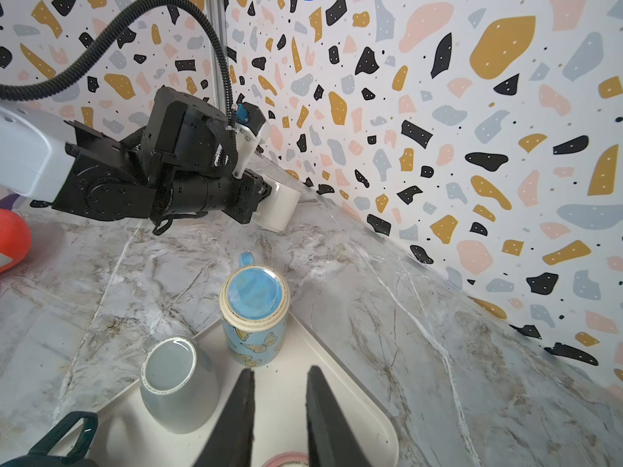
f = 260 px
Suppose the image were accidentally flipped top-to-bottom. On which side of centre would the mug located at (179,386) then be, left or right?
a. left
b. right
a. left
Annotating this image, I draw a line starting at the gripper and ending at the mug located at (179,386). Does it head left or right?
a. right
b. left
b. left
